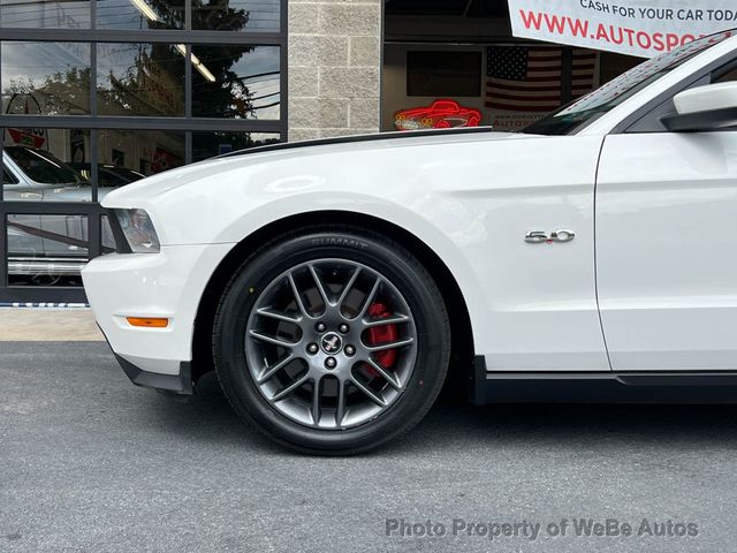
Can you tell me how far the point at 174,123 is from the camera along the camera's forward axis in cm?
680

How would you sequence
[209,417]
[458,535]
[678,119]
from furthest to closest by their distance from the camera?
[209,417] > [678,119] > [458,535]

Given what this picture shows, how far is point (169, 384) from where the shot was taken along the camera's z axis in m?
3.06

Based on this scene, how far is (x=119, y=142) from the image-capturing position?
269 inches

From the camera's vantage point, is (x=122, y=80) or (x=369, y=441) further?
(x=122, y=80)

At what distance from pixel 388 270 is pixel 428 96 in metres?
9.56

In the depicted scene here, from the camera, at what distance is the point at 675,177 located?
9.40ft

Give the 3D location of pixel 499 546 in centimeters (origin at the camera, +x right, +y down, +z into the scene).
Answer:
(37, 77, 237)

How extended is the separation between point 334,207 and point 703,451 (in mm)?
1697

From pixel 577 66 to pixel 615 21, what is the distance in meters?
4.47

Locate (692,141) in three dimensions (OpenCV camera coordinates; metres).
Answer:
(1.14, -0.48, 2.91)

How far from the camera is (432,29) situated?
1153 cm

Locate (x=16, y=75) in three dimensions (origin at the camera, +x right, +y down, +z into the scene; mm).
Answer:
(-2890, -1651, 6793)

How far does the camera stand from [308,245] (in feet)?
9.75

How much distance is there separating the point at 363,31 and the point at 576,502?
16.0ft

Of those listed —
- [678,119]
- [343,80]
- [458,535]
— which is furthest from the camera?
[343,80]

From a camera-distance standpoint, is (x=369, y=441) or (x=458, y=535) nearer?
(x=458, y=535)

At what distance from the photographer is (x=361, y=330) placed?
2998mm

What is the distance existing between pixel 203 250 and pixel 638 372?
162 centimetres

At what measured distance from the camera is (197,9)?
679 centimetres

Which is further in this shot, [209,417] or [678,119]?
[209,417]

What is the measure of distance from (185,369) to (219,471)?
39cm

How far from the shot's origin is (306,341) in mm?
3014
